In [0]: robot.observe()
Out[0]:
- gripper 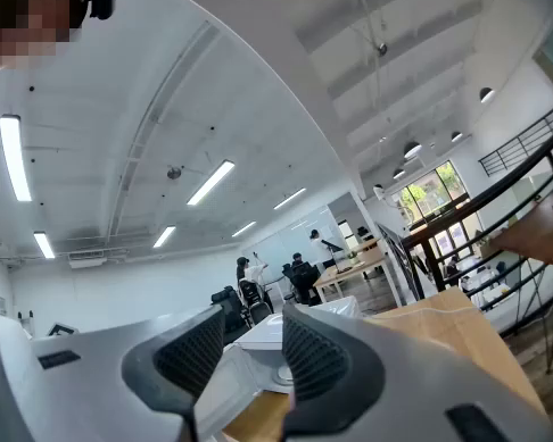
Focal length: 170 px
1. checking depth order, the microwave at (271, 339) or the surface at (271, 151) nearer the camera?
Of the surface at (271, 151) and the microwave at (271, 339), the one nearer the lens is the microwave at (271, 339).
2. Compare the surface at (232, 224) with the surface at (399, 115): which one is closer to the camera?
When the surface at (232, 224) and the surface at (399, 115) are compared by distance to the camera, the closer is the surface at (399, 115).
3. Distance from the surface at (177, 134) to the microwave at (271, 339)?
distance from the microwave at (271, 339) to the surface at (177, 134) is roughly 3.04 m
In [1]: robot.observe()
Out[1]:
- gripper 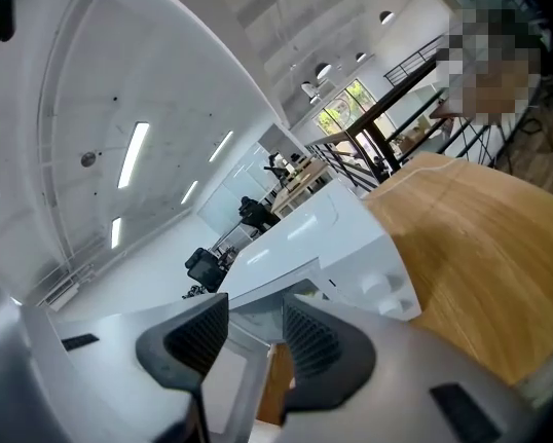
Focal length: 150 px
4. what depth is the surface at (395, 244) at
The camera's distance to the surface at (395, 244) comes out to 0.41 m.
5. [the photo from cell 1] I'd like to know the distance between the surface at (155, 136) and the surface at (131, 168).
The distance of the surface at (155, 136) from the surface at (131, 168) is about 1.43 m.
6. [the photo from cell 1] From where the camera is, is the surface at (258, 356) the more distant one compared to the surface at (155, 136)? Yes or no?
no
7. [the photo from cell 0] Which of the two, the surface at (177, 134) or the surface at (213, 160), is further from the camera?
Of the surface at (177, 134) and the surface at (213, 160), the camera is farther from the surface at (213, 160).
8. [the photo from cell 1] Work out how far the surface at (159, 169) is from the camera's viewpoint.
The surface at (159, 169) has a depth from the camera of 3.54 m.
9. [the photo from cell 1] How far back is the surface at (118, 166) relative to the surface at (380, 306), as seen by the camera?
The depth gap between the surface at (380, 306) and the farther surface at (118, 166) is 1.90 m.
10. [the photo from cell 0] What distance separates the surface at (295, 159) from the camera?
The surface at (295, 159) is at a depth of 4.60 m.
